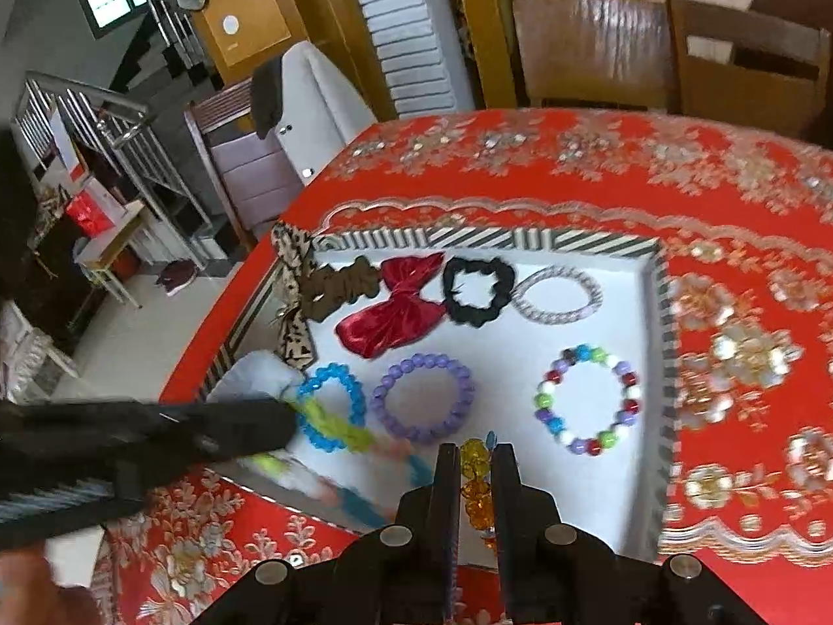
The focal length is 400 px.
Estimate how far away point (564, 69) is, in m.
0.740
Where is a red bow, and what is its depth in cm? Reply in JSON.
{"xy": [395, 322], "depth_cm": 28.1}
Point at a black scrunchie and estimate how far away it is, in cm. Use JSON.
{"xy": [460, 313], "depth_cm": 29.2}
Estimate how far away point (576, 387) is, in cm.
24.5
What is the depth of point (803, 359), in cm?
21.6
